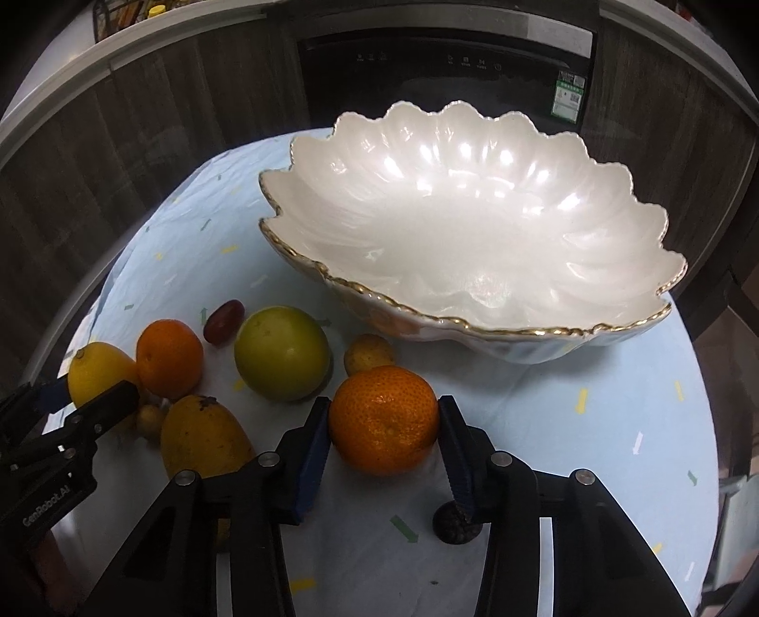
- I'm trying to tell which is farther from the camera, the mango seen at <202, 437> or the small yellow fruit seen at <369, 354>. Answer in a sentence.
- The small yellow fruit is farther.
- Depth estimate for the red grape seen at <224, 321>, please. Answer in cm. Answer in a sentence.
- I'd estimate 16.2 cm.
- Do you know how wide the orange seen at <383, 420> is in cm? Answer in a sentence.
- I'd estimate 4.3 cm.
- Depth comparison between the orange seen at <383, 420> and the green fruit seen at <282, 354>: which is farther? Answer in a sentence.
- I'd go with the green fruit.
